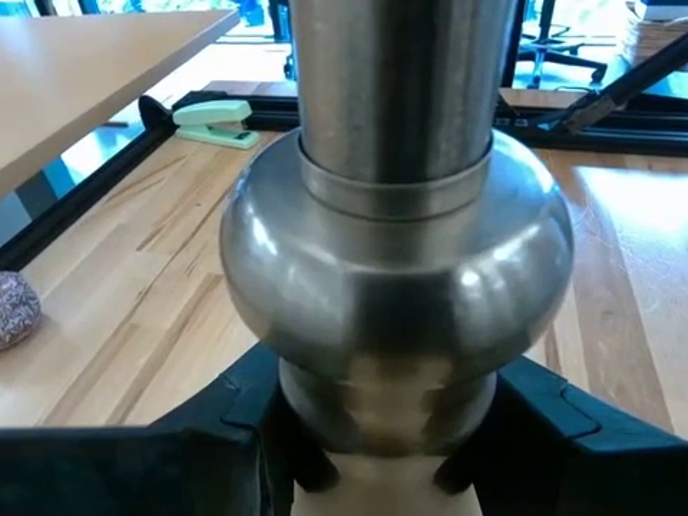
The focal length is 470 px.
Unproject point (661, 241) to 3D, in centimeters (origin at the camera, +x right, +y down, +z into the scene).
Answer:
(28.9, -1.5, 43.3)

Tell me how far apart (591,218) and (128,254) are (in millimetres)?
463

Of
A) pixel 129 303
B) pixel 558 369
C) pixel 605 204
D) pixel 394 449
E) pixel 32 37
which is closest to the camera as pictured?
pixel 394 449

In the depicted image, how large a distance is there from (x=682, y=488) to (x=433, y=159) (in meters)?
0.04

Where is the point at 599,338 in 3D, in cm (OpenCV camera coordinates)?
(18.7, 6.0, 34.6)

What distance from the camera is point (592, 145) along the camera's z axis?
0.57m

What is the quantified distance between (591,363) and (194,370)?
286 mm

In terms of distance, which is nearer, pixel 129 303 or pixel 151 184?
pixel 129 303

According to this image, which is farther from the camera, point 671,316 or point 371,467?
point 671,316

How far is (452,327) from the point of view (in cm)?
5.5

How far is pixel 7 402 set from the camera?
0.33 metres

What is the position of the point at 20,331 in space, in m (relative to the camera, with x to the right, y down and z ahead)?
(-0.264, 0.060, 0.364)

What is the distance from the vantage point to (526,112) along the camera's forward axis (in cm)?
60.6

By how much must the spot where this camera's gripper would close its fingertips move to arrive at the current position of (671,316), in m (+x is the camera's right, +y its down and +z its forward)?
(0.244, 0.024, 0.252)

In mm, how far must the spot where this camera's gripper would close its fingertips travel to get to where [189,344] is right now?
286

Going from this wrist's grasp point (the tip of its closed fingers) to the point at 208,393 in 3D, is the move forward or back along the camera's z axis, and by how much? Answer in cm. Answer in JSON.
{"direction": "back", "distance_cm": 4.1}

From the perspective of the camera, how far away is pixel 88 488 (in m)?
0.04

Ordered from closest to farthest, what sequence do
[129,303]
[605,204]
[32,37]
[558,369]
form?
[558,369], [129,303], [605,204], [32,37]

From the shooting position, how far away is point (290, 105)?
2.246 ft

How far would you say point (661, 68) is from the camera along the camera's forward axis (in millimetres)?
502

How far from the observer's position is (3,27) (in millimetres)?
931

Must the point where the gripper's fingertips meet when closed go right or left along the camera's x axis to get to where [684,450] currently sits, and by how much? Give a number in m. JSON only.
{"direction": "right", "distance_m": 0.024}

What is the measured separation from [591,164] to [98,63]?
71.6 cm

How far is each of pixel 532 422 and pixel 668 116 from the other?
68.0cm

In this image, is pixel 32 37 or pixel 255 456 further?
pixel 32 37

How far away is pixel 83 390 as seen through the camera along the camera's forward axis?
13.03 inches

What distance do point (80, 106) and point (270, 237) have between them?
0.64 metres
